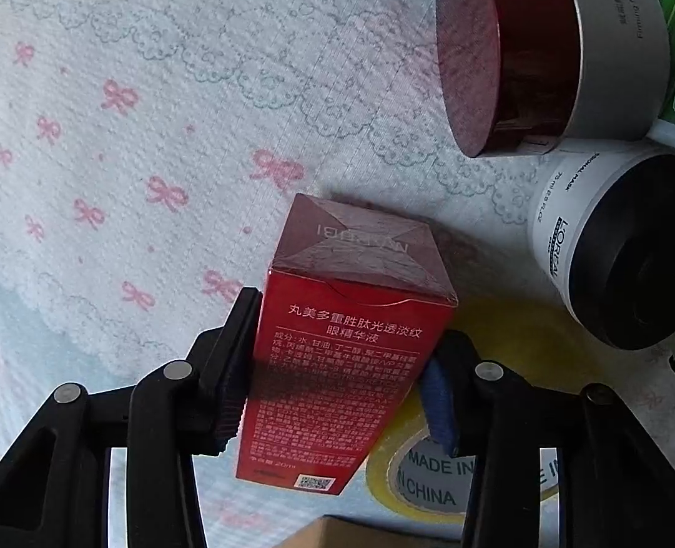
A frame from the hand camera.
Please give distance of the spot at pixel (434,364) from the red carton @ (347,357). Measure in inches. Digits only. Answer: 0.8
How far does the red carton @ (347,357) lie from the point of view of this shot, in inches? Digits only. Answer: 3.3
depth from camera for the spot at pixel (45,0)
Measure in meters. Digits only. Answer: 0.071
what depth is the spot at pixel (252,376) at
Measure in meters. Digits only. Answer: 0.088
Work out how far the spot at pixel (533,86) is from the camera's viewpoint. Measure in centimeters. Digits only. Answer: 5.4
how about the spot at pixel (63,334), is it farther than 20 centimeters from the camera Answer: nope
